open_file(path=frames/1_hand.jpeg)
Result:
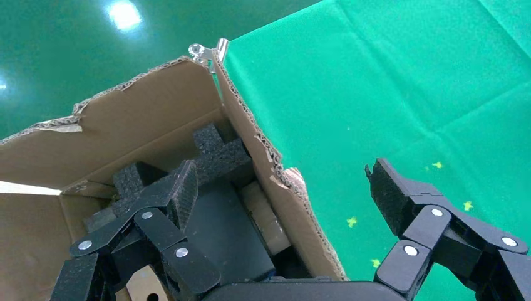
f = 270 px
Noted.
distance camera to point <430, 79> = 52 cm
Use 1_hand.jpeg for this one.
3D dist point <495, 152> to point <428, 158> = 13 cm
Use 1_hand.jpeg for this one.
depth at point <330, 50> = 52 cm
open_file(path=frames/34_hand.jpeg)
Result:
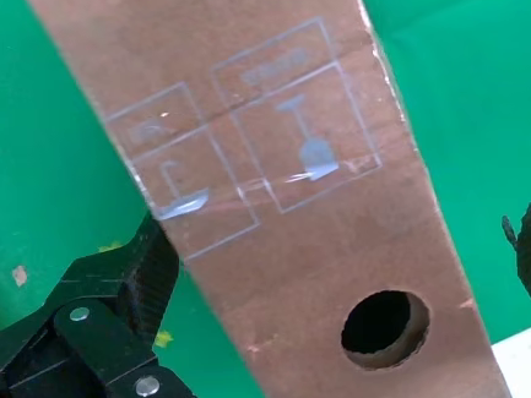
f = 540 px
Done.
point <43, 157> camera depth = 34 cm
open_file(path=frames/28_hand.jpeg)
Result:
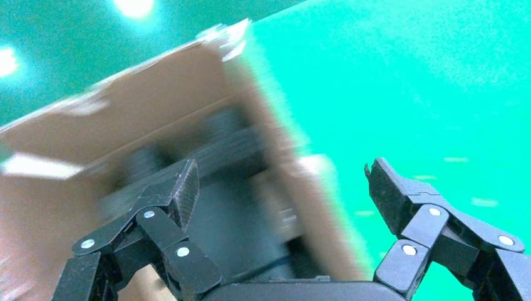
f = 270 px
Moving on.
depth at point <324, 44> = 50 cm
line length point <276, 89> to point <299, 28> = 13 cm
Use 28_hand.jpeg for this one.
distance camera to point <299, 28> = 50 cm
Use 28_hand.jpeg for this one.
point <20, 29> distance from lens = 51 cm
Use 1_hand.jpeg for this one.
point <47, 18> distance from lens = 55 cm
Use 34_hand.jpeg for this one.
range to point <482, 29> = 34 cm
